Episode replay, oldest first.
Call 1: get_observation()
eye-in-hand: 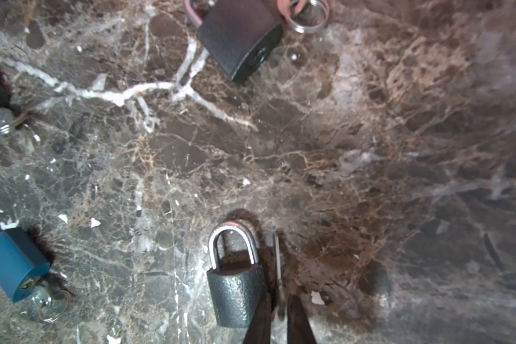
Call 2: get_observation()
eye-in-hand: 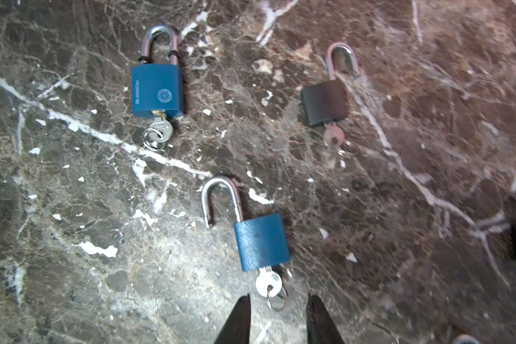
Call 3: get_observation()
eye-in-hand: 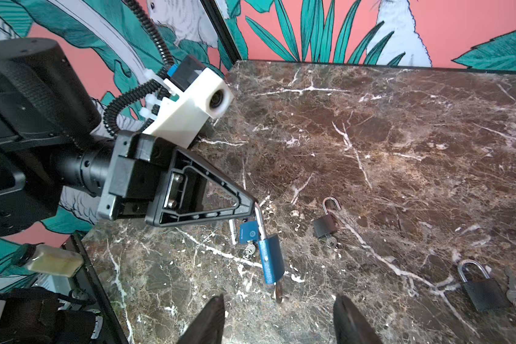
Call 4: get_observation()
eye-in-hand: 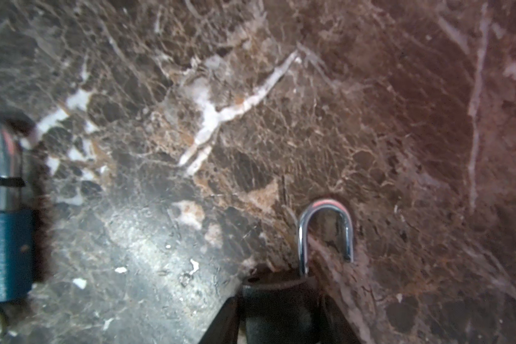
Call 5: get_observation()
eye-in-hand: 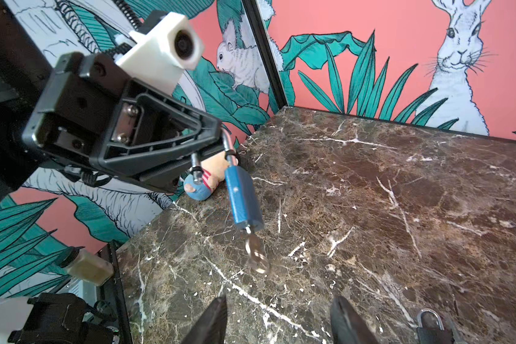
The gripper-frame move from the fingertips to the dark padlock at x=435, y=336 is 7.4 in to the right, 6.5 in down and 3.1 in forward.
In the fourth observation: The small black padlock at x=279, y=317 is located 0.4 in from the end effector's fingertips.
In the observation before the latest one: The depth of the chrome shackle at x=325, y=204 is 3.7 in.
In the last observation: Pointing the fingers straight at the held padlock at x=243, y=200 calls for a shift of 0.7 in to the left and 1.2 in up.
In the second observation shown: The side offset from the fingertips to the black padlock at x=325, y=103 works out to 1.6 in to the right.
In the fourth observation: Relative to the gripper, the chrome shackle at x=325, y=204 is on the right.
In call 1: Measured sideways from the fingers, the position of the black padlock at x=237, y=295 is 0.7 in to the left.
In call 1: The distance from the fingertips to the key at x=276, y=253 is 1.0 in.
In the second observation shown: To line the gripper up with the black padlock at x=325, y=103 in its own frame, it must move 2.8 in up.
